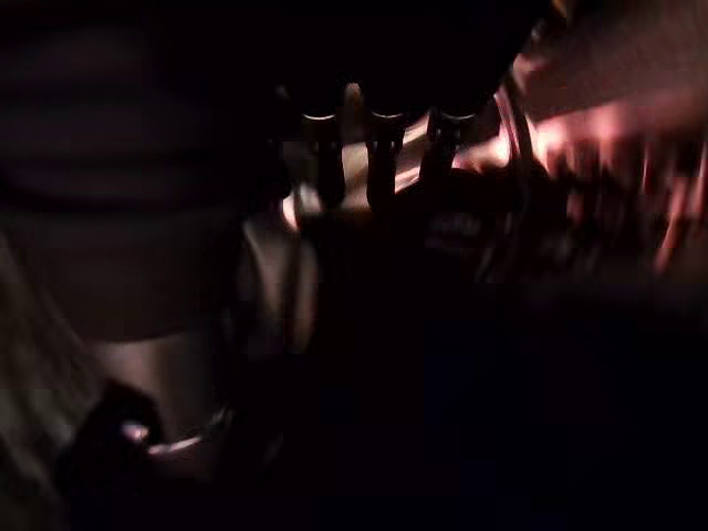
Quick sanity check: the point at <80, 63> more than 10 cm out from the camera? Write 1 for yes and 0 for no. 0
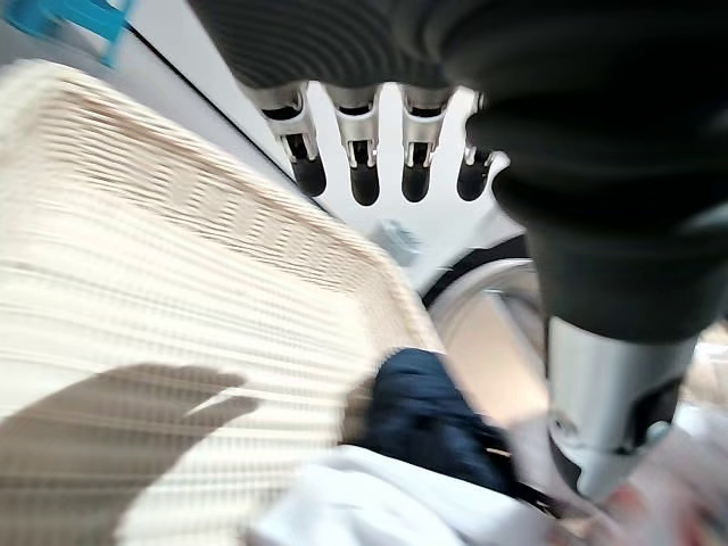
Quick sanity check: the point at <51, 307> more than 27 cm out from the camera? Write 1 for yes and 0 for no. 0
